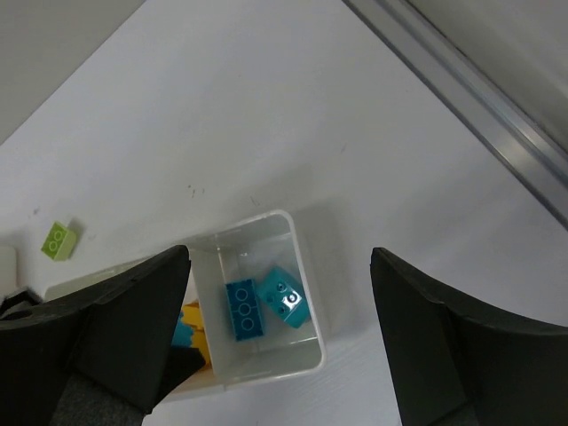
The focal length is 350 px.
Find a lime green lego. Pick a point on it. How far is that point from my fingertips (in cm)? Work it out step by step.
Where the fingertips would meet: at (278, 255), depth ≈ 14.9 cm
Lime green lego: at (58, 246), depth ≈ 47.7 cm
Forward = object depth - fingertip depth = 47.7 - 14.9 = 32.8 cm
Right of the fingertips ≈ -31.8 cm
Down from the fingertips ≈ 3.0 cm
Straight-line distance = √(forward² + right² + down²) = √(32.8² + (-31.8)² + 3.0²) = 45.8 cm
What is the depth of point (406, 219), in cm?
36.8
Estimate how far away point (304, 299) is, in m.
0.352
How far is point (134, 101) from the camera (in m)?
0.495
